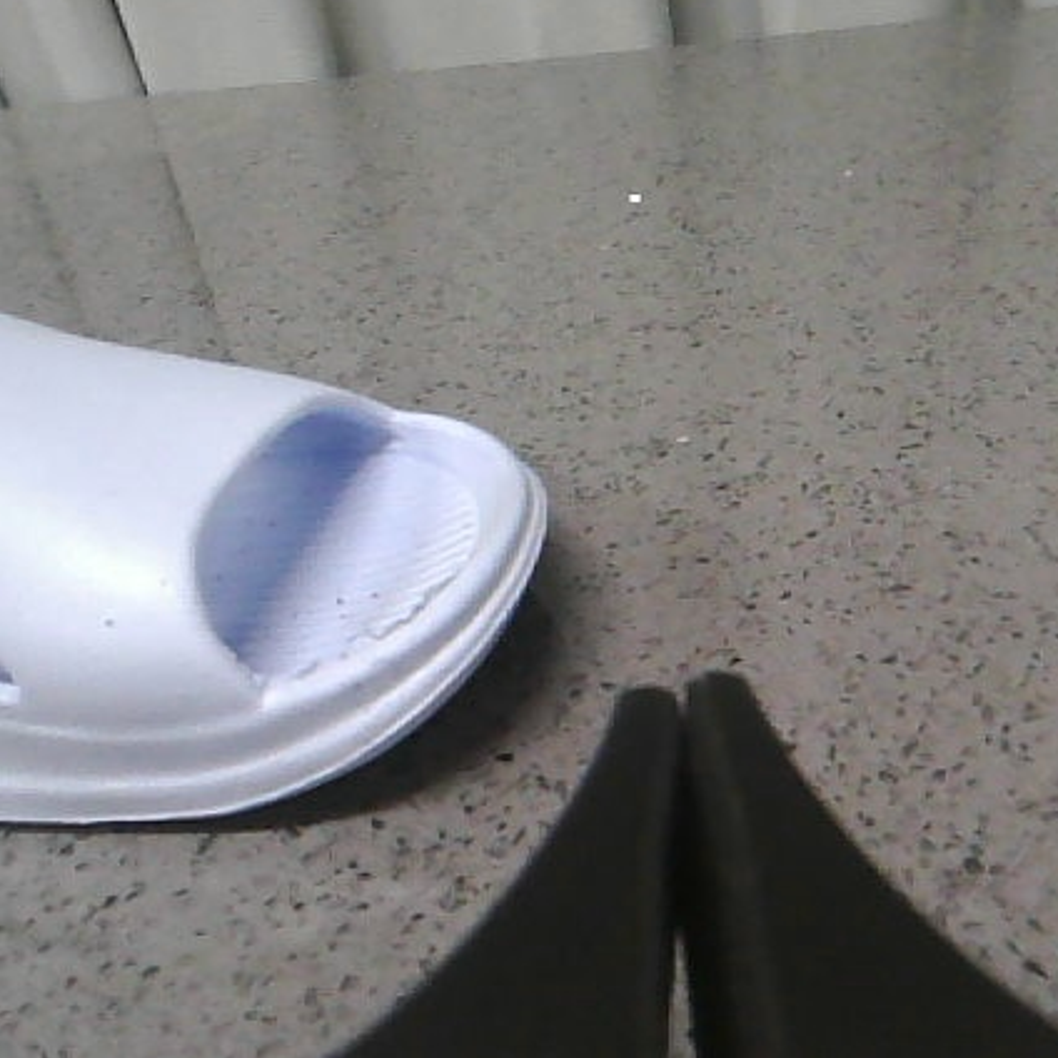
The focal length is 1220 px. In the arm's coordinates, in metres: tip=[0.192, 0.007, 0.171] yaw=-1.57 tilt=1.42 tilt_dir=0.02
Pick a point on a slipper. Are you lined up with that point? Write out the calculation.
Slipper: pixel (180, 585)
Going straight down, the gripper lands: below the image
Gap right in the image ≈ -0.078 m
Gap up in the image ≈ 0.066 m
Image right, in the arm's axes = (cos(yaw), sin(yaw)) = (cos(-1.57), sin(-1.57)) = (0.001, -1.000)
Image up, in the arm's axes = (-sin(yaw), cos(yaw)) = (1.000, 0.001)
Move = gap right × image right + gap up × image up = -0.078 × (0.001, -1.000) + 0.066 × (1.000, 0.001) = (0.066, 0.078) m
Target = tip + move = (0.192, 0.007) + (0.066, 0.078) = (0.258, 0.085) m
Distance to move = √(0.066² + 0.078²) = 0.102 m
Lined up (within 0.02 m)? 0.102 ≥ 0.02, so no
